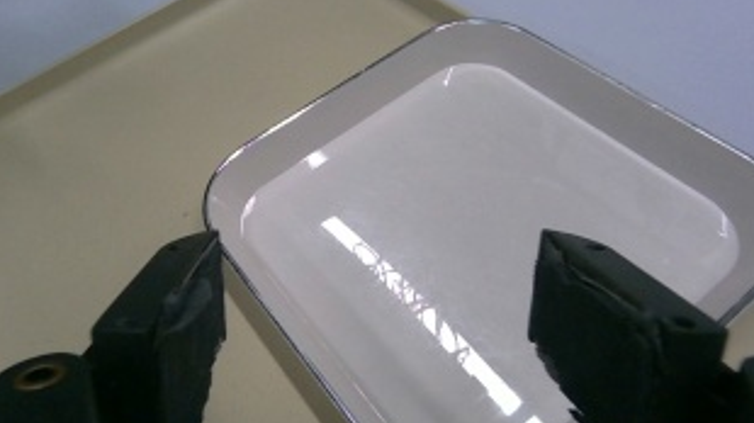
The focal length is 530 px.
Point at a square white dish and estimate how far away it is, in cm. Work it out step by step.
Location: (380, 207)
Edges: (324, 388), (634, 92)
Size in the image = √((634 - 324)² + (388 - 92)²) = 429 px
Physical size ≈ 15.3 cm
Distance = focal length × physical size / size in the image = 530 × 15.3 / 429 = 18.9 cm
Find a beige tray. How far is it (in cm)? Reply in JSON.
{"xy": [25, 207], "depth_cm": 23.3}
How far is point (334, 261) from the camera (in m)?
0.193
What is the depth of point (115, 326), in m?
0.068
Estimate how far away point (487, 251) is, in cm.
18.5
